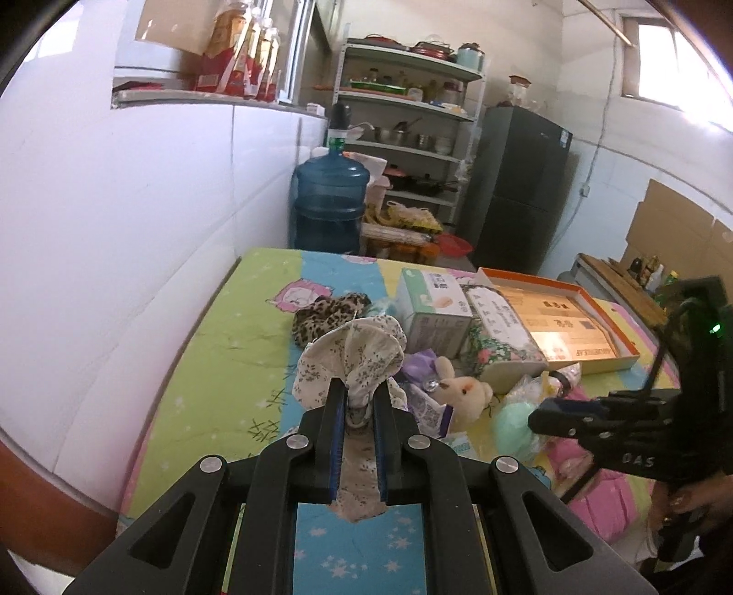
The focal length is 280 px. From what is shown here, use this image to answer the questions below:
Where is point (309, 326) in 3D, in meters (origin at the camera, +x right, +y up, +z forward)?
(-0.055, -0.014, 0.301)

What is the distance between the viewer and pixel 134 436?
0.179 meters

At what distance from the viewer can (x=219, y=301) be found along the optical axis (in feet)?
1.141

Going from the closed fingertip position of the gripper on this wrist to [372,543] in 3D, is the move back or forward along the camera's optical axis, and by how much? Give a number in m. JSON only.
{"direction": "forward", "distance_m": 0.024}

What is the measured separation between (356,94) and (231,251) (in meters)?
1.680

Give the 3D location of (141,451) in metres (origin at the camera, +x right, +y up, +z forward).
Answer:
(-0.195, -0.123, 0.172)

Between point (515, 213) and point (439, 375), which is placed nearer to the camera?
point (439, 375)

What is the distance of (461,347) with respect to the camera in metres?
0.306

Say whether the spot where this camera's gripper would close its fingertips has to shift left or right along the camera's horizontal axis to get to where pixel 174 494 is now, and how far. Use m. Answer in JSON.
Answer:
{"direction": "left", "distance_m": 0.049}

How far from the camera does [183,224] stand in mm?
268

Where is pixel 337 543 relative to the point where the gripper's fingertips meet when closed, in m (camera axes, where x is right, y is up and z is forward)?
(-0.017, -0.130, 0.022)

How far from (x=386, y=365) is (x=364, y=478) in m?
0.054

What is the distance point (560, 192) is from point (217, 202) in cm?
235.3

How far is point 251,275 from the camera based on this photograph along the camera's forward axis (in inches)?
15.99

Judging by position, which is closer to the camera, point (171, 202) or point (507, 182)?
point (171, 202)

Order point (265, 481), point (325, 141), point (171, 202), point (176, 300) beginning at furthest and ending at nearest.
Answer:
point (325, 141) → point (176, 300) → point (171, 202) → point (265, 481)

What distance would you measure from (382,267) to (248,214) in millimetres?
282

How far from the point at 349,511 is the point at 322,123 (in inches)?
72.21

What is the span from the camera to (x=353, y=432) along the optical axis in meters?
0.116

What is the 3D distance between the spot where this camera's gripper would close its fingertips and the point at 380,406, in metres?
0.034

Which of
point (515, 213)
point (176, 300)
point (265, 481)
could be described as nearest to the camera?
point (265, 481)

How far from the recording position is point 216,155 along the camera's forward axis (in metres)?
0.307

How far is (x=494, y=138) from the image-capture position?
1619mm

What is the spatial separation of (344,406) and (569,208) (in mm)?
2476

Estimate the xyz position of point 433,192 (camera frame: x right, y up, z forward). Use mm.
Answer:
(542, 916, 1960)

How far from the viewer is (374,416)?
9.8 cm

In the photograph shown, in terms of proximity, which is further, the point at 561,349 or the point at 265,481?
the point at 561,349
